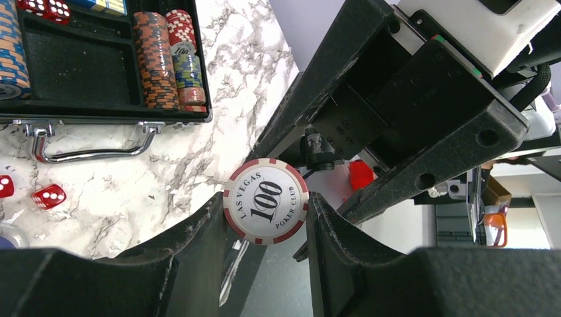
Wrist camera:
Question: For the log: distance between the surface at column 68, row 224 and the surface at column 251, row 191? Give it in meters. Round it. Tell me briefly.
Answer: Around 0.24 m, point to point.

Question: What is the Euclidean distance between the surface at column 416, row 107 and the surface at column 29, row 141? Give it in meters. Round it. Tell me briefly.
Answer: Around 0.31 m, point to point.

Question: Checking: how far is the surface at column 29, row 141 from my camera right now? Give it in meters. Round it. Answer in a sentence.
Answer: Its depth is about 0.25 m.

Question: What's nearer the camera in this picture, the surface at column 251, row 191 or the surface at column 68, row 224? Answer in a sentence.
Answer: The surface at column 251, row 191 is the nearer one.

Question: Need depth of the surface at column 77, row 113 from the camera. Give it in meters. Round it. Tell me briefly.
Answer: Roughly 0.25 m from the viewpoint.

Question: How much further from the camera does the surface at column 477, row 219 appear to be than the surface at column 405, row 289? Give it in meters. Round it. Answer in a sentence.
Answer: It's 0.70 m farther away.

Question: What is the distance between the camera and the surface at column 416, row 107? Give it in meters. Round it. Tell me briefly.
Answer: About 0.15 m.

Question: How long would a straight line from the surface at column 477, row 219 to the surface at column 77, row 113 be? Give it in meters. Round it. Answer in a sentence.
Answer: I'd say 0.87 m.

